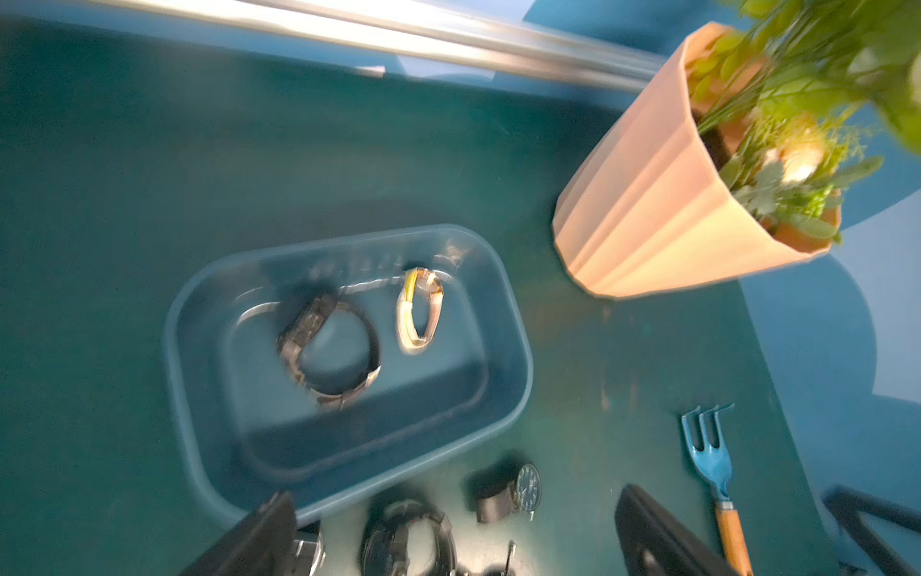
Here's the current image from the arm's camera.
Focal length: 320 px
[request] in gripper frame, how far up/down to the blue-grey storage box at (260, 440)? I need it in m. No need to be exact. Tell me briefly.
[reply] It's 0.11 metres down in the gripper's frame.
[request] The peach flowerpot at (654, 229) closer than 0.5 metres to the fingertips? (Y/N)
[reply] Y
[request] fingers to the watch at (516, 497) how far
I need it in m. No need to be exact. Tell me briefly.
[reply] Around 0.23 metres, I'd say.
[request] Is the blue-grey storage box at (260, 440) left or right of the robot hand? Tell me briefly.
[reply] Left!
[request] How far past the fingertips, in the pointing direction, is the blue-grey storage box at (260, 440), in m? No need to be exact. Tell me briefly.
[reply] About 0.11 metres along the axis.
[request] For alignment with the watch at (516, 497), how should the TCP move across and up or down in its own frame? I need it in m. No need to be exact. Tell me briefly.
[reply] Go 0.05 metres right and 0.19 metres down.
